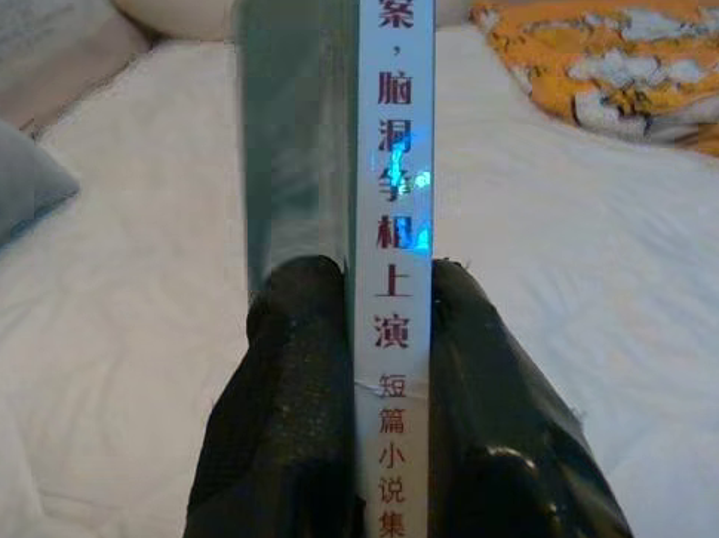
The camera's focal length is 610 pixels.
Taking depth into account, what's the distance between pixel 420,285 and pixel 221,349 (meters)? Just the number.
Answer: 0.400
Roughly how far is pixel 54,8 from pixel 100,463 in the actual scene (meters)? Just the number.
Answer: 0.872
what depth is pixel 11,184 at
Measure in meters. Just the number.
Answer: 0.569
How far is pixel 608,95 away from pixel 11,184 (meters)? Just the number.
Answer: 0.701
Say the depth of pixel 221,349. Measure in meters. Just the number.
Answer: 0.452
Which is further into the scene, pixel 420,285 or pixel 100,463?
Answer: pixel 100,463
Pixel 71,477 or pixel 54,8, which one's closer?
Answer: pixel 71,477
i need the depth for pixel 608,95
Measure in meters. Just the number.
Answer: 0.775
